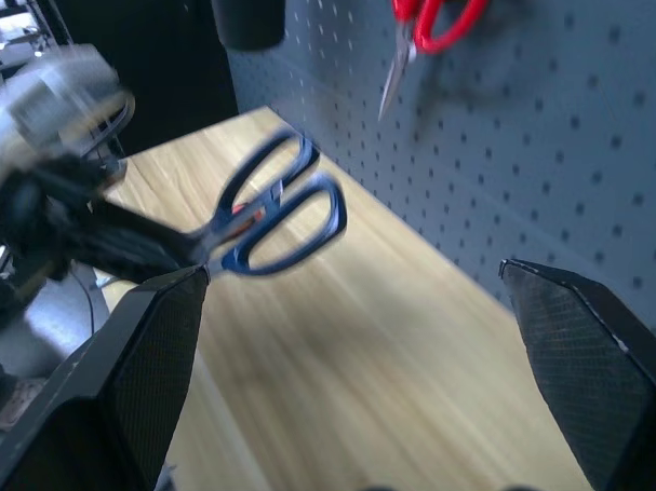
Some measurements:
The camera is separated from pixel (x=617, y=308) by 2.9 in.
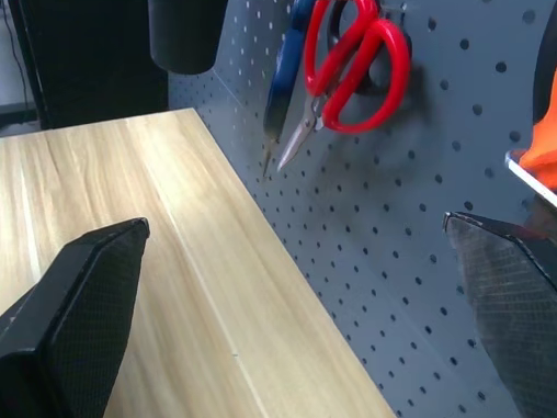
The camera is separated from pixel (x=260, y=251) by 17.9 in.
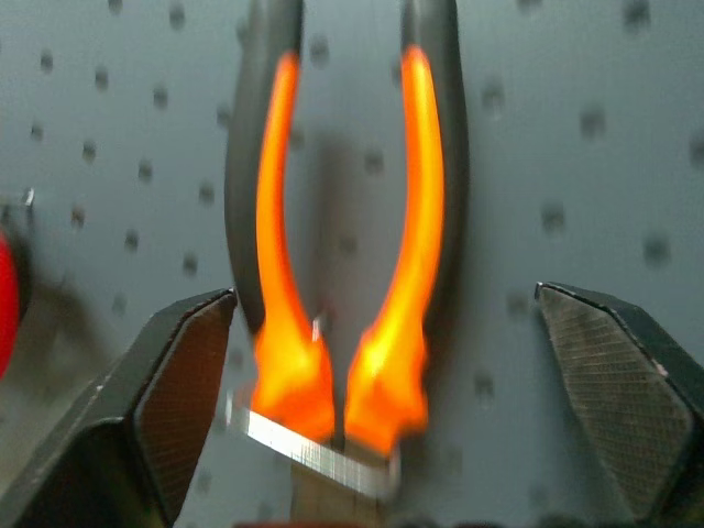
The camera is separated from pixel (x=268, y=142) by 3.6 in.
